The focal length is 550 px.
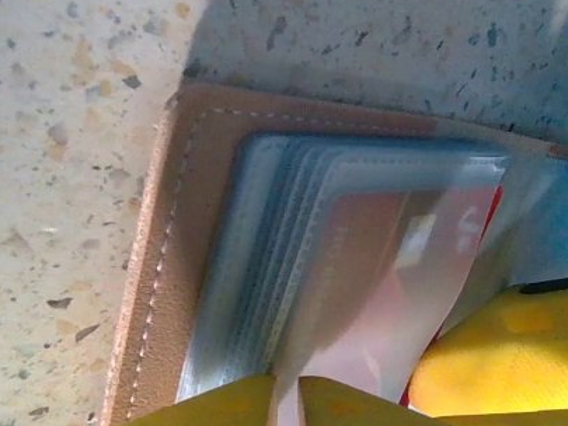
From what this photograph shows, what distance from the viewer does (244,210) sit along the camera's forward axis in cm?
7.7

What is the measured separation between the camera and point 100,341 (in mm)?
84

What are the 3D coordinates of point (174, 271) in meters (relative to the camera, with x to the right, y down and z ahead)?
(-0.016, 0.008, 0.079)

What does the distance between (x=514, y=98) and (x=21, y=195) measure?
0.11 meters

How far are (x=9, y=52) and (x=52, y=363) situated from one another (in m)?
0.05

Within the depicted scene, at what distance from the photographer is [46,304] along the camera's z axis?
75 millimetres

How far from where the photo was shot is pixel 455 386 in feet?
0.43

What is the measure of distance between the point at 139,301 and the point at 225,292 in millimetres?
13

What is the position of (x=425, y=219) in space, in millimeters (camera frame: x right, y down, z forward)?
(26, 1, 100)

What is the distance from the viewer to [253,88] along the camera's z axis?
0.08m

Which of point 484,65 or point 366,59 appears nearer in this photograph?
point 366,59

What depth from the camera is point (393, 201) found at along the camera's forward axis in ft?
0.30

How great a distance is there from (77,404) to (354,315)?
1.92 inches

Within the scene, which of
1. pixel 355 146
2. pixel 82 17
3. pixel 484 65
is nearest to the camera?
pixel 82 17

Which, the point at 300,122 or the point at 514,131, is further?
the point at 514,131

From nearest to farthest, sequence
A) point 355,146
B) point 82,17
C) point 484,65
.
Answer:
point 82,17, point 355,146, point 484,65

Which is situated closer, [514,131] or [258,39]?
[258,39]

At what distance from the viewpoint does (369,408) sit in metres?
0.08

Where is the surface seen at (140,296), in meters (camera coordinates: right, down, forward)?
(-0.020, 0.012, 0.078)

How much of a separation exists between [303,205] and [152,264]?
0.076ft

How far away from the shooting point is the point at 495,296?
14.5 cm

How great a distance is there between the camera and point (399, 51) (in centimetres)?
9.5
